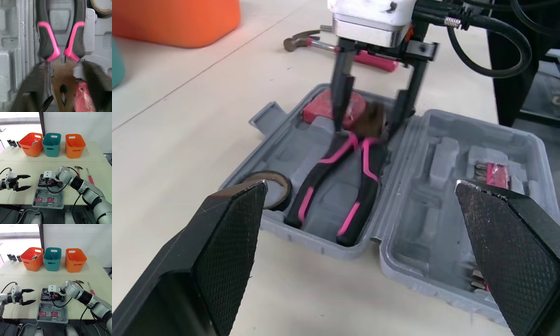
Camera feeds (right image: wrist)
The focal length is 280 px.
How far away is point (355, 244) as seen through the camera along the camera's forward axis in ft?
0.62

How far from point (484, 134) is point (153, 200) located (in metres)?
0.31

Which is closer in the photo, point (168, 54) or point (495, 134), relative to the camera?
point (495, 134)

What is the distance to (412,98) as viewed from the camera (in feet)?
0.75

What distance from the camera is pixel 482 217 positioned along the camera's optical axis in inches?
3.33

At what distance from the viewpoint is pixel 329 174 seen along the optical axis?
235mm

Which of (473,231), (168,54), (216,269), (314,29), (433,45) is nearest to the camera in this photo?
(216,269)

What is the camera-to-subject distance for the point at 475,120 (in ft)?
0.95

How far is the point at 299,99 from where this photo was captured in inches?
13.17

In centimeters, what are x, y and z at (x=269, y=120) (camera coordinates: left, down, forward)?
(6.6, -4.4, 26.6)

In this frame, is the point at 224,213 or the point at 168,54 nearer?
the point at 224,213

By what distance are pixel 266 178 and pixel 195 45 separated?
311 millimetres

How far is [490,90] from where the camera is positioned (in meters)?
0.37

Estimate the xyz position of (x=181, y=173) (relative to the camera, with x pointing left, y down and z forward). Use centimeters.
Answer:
(13.6, 0.7, 23.7)

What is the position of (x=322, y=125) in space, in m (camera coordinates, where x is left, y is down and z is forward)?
(0.015, -0.042, 0.279)

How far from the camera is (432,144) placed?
0.27m

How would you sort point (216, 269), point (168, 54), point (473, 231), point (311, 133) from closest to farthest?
point (216, 269) → point (473, 231) → point (311, 133) → point (168, 54)

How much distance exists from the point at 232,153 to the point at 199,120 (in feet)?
0.24

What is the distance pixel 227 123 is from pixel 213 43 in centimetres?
22.3

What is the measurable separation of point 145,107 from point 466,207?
0.35 m

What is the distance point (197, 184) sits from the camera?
0.753 feet

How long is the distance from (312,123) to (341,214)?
0.11m

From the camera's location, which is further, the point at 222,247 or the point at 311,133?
the point at 311,133
